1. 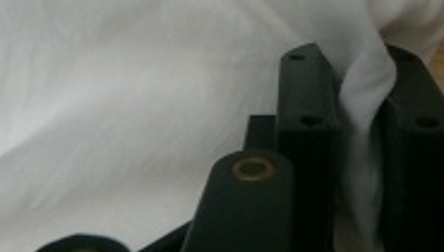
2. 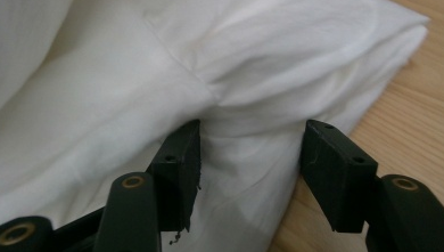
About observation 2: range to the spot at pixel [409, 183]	69 millimeters
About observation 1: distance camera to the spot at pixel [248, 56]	108 millimeters
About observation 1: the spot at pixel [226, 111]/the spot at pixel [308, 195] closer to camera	the spot at pixel [308, 195]
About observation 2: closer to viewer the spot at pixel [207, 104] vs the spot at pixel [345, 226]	the spot at pixel [345, 226]
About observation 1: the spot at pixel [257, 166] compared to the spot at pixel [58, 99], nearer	the spot at pixel [257, 166]
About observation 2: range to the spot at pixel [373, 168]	71 millimeters
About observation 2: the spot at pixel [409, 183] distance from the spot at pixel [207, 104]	88 millimeters
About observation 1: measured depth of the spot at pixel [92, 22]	118 millimeters
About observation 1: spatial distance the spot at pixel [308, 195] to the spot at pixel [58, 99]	61 millimeters
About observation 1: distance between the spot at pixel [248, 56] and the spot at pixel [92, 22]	36 millimeters
